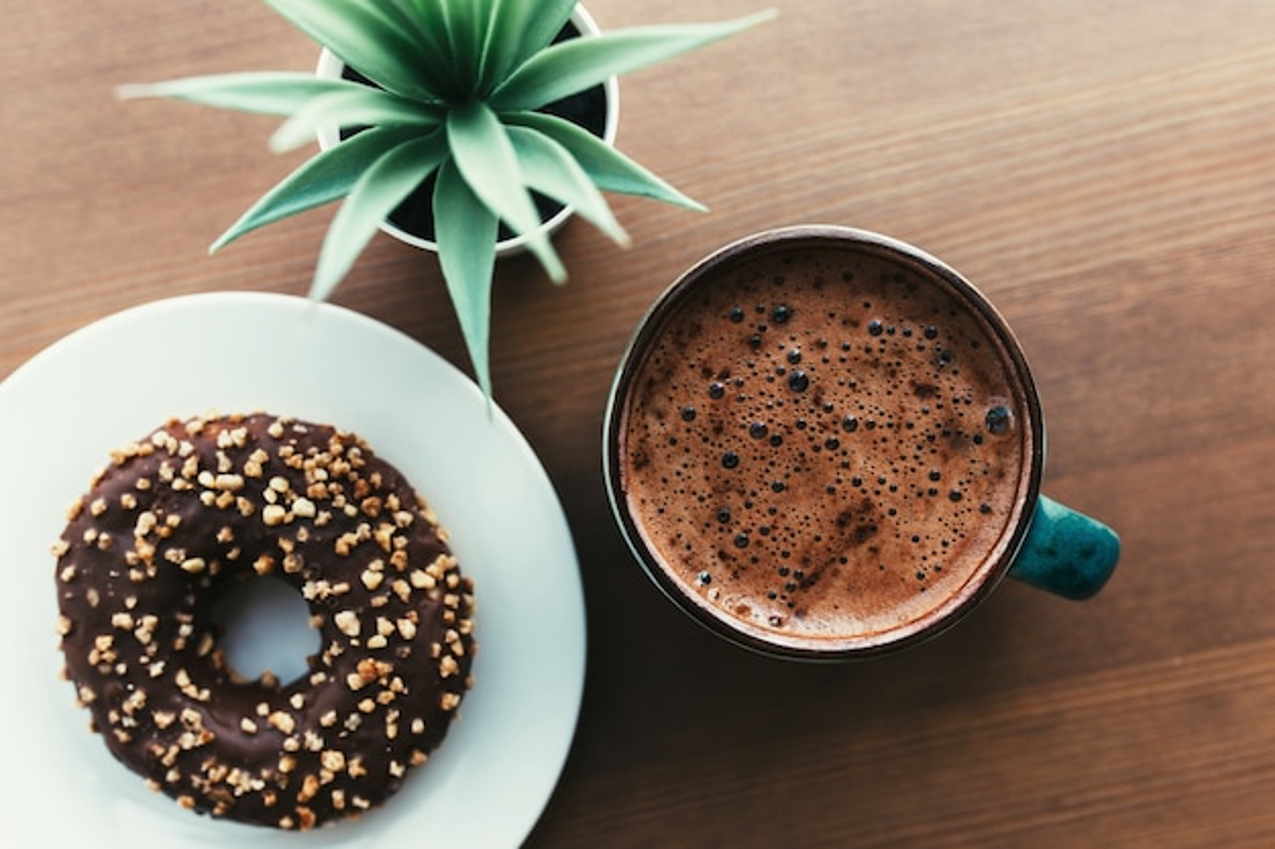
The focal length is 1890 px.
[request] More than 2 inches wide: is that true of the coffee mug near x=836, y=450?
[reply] Yes.
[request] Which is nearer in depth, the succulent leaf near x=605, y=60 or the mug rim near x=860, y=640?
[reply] The succulent leaf.
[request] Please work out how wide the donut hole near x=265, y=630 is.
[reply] 0.9 inches.
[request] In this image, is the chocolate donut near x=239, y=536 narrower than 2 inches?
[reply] No.
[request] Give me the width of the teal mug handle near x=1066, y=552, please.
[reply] 0.7 inches.
